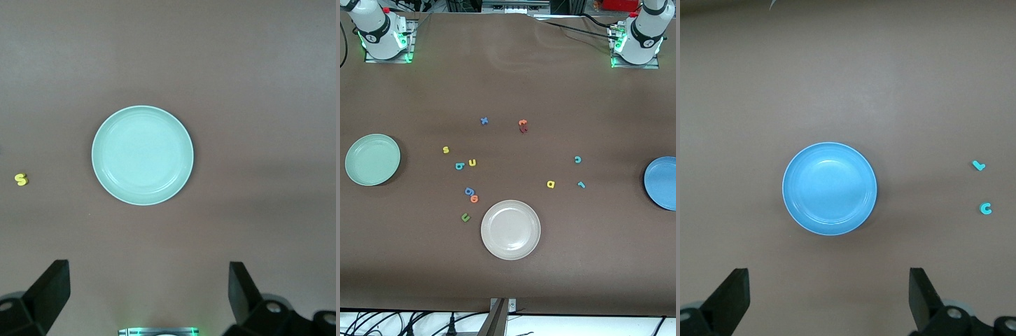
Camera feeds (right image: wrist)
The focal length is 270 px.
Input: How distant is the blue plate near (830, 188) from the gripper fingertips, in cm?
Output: 41.9cm.
